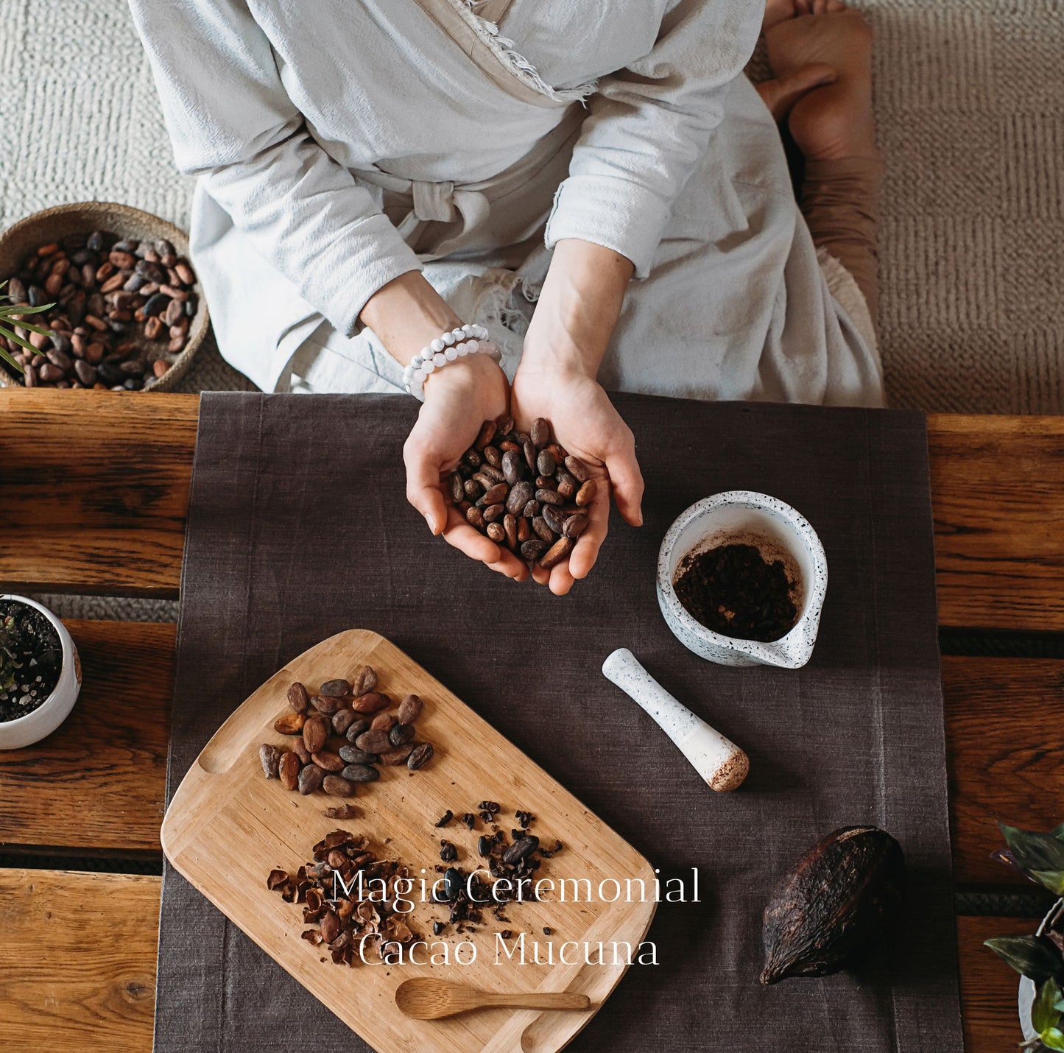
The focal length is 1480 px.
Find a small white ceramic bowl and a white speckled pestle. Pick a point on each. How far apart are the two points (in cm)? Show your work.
Small white ceramic bowl: pixel (772, 546), depth ≈ 117.2 cm
White speckled pestle: pixel (680, 723), depth ≈ 112.9 cm
Difference in the image plane ≈ 15.6 cm
Depth difference = 117.2 − 112.9 = 4.3 cm
Total distance = √(difference in the image plane² + depth difference²) = √(15.6² + 4.3²) = 16.2 cm
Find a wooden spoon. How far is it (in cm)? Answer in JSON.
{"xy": [470, 998], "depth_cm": 107.1}
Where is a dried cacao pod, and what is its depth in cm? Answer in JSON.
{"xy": [832, 904], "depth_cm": 104.8}
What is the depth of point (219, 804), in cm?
111.4
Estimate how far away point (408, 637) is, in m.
1.170
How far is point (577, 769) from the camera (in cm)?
114.4
